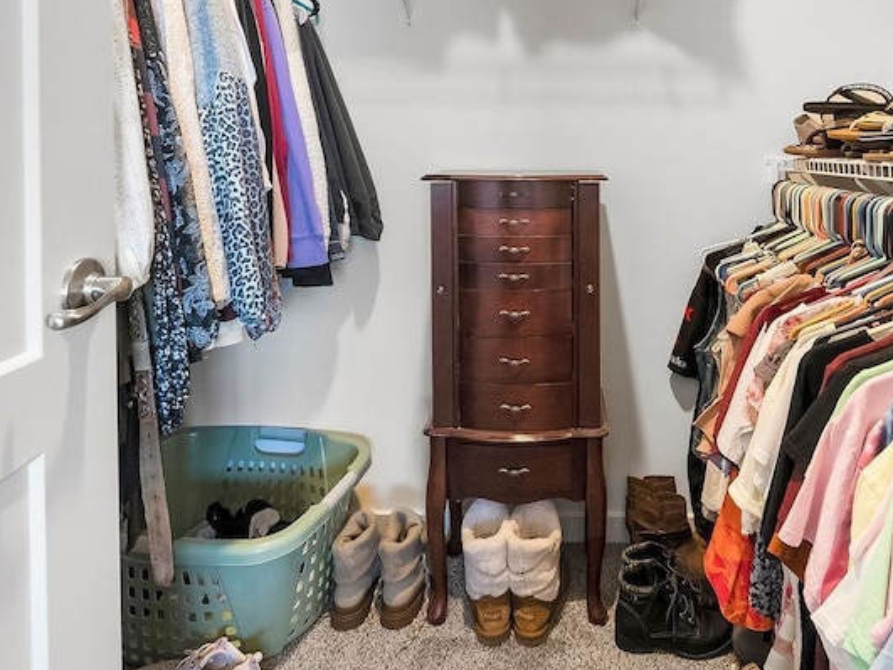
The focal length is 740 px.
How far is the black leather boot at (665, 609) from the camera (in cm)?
168.4
